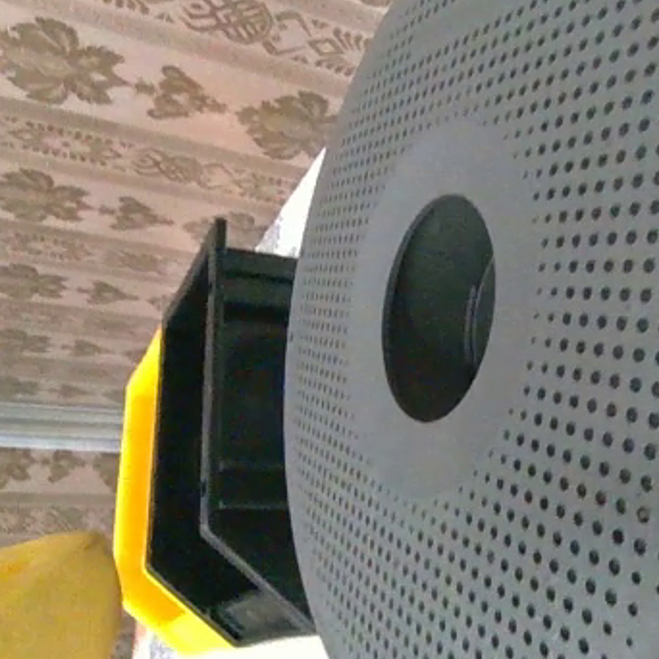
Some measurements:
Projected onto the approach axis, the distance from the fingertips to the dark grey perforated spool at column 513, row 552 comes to 0.03 m.
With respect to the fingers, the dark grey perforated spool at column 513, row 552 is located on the right.
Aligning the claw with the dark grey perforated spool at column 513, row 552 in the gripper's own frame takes 0.02 m to the right and 0.03 m down.
